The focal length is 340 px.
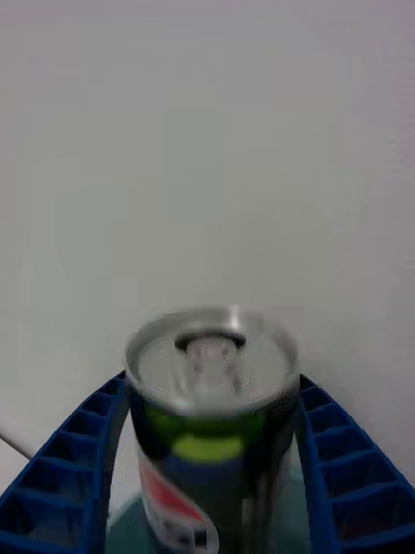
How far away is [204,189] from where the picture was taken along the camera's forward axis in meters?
0.19

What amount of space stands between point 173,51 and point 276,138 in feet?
0.23

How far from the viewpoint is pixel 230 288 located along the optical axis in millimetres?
202

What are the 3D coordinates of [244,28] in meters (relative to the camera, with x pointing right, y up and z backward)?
(0.018, 0.110, -0.147)

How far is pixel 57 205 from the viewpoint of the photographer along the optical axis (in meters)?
0.27

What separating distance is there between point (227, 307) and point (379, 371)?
0.09m

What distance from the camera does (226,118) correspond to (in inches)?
6.55

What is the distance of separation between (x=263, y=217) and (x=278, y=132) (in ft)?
0.13

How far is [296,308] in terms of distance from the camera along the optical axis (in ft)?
0.60

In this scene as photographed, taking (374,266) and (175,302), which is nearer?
(374,266)

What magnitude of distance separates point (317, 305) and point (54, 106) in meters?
0.22

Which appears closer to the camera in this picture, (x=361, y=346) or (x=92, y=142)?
(x=361, y=346)

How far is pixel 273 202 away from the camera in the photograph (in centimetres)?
16.8

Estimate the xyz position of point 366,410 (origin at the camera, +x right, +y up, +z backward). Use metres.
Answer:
(0.087, -0.070, -0.181)

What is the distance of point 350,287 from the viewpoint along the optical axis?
0.16 meters

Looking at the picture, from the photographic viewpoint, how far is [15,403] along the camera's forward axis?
19.78 inches

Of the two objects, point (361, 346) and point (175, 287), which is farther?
point (175, 287)

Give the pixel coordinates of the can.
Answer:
(212, 415)
